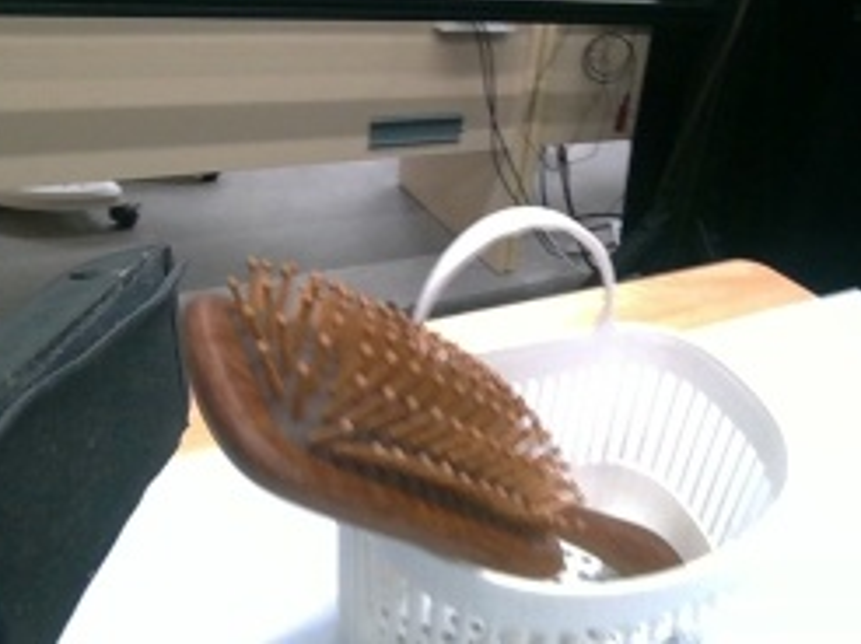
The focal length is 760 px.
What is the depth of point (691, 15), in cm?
133.9
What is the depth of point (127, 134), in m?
1.300
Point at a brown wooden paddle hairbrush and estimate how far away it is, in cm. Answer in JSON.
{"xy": [369, 425], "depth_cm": 18.0}
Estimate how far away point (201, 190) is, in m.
2.028
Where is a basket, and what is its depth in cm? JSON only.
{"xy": [663, 428], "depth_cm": 32.5}
